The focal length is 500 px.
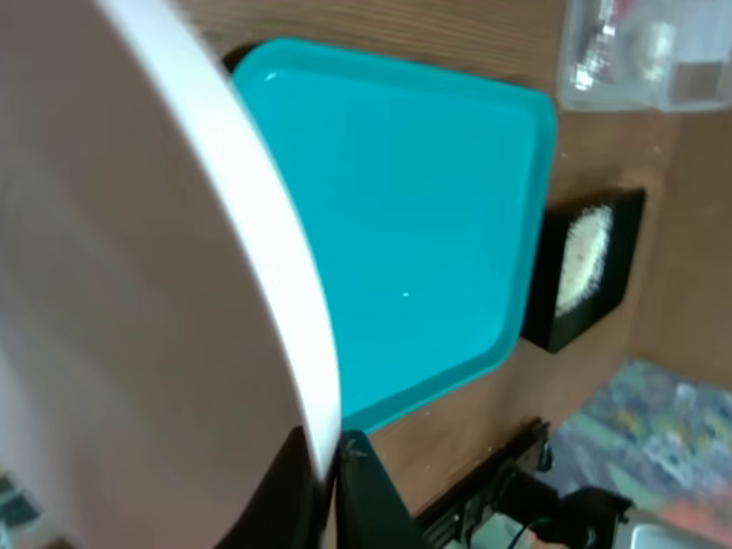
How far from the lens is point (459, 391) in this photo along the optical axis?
57.8 centimetres

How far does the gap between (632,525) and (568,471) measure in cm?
70.8

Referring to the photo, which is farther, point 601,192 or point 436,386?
point 601,192

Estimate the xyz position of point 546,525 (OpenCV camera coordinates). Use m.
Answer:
(0.216, 0.301, 0.608)

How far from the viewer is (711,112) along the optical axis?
3.001ft

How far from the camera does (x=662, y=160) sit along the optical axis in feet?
3.02

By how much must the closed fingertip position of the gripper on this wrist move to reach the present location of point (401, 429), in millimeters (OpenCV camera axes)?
(44, 123, 412)

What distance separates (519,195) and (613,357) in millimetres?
615

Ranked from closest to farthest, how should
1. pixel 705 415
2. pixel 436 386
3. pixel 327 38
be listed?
1. pixel 327 38
2. pixel 436 386
3. pixel 705 415

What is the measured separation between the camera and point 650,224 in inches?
38.24

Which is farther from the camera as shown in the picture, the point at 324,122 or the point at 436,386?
the point at 436,386

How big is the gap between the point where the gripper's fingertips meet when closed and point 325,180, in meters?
0.27

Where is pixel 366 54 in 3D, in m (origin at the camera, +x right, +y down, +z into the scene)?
(0.000, -0.148, 0.332)

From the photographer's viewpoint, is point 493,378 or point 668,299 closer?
point 493,378

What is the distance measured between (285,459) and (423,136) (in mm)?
368

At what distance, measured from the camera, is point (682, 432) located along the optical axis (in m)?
1.04

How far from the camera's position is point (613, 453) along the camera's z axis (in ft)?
3.74

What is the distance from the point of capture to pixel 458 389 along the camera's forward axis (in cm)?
57.4

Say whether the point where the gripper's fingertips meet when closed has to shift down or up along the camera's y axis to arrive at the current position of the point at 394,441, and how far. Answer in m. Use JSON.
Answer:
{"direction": "down", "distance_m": 0.134}

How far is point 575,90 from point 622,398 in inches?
30.93

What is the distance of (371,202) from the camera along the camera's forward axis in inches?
15.14

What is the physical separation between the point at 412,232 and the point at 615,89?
377 millimetres

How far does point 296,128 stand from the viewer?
31.5cm

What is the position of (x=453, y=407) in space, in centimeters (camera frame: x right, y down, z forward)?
(9.9, 15.3, 57.5)

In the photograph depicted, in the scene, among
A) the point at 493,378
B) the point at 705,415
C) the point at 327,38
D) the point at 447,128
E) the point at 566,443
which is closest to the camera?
the point at 327,38

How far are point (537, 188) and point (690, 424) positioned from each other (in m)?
0.76

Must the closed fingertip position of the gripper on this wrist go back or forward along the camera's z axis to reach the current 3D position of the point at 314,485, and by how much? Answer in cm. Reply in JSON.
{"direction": "back", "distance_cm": 2.2}
